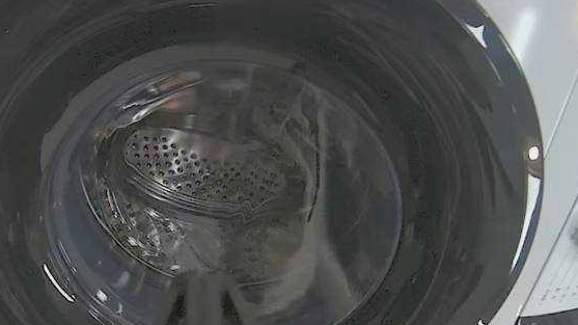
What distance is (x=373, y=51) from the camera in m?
0.35

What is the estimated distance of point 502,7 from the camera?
0.37 m

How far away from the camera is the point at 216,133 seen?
0.43m

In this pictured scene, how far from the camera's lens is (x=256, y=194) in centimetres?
46.9

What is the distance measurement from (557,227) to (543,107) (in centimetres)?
13.0

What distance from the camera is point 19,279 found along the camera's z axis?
0.42 metres

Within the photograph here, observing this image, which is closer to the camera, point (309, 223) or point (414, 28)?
point (414, 28)

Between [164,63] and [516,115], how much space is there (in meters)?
0.24

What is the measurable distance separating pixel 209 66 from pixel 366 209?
17.8cm

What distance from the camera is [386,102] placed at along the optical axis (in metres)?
0.38

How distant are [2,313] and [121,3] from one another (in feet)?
1.00

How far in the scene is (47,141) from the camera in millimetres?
385

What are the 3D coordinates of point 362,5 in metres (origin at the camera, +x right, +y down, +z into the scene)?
(0.042, -0.093, 0.328)

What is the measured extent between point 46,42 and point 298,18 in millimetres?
169

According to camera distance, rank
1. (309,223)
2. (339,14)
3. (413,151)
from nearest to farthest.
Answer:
(339,14) < (413,151) < (309,223)

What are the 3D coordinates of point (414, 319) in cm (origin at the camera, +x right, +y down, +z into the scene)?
(10.9, 13.9, 45.8)

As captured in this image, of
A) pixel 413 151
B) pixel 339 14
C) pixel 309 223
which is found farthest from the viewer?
pixel 309 223

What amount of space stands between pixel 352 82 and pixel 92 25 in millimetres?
182

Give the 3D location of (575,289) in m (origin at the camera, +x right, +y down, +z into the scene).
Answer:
(0.269, 0.122, 0.517)

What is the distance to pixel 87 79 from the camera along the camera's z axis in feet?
1.20

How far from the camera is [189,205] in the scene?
1.547 ft

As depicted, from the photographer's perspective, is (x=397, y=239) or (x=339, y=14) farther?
(x=397, y=239)

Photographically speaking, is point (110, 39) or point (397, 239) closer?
point (110, 39)
